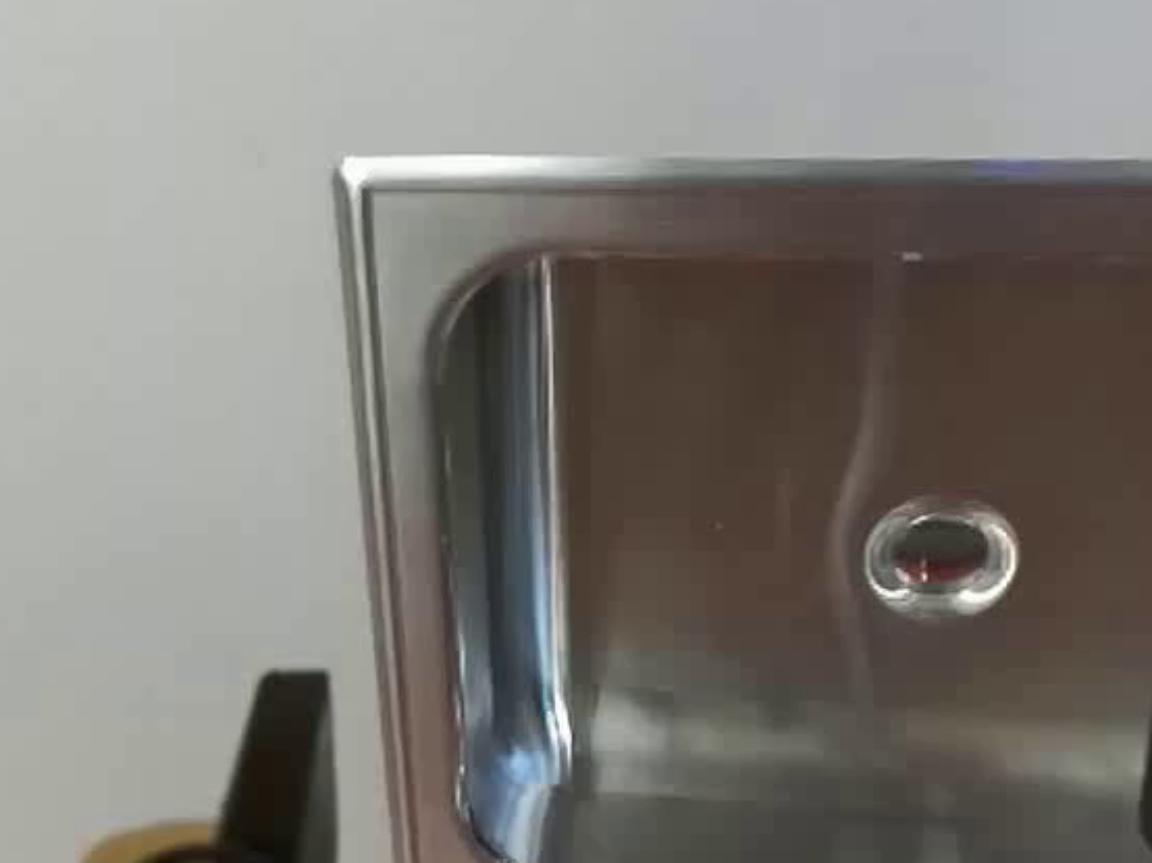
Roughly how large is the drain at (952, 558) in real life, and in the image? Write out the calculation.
Physical span ≈ 6.8 cm
Edge pixels: (864, 558), (1017, 558)
Span in the image = 1017 − 864 = 153 px
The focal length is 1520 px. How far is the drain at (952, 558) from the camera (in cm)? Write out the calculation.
Distance = focal length × physical span / span in the image = 1520 × 6.8 / 153 = 67.6 cm
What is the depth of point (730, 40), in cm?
50.2
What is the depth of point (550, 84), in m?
0.520
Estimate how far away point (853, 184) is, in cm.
51.4
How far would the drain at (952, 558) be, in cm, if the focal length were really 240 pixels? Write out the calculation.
Distance = focal length × physical span / span in the image = 240 × 6.8 / 153 = 10.7 cm
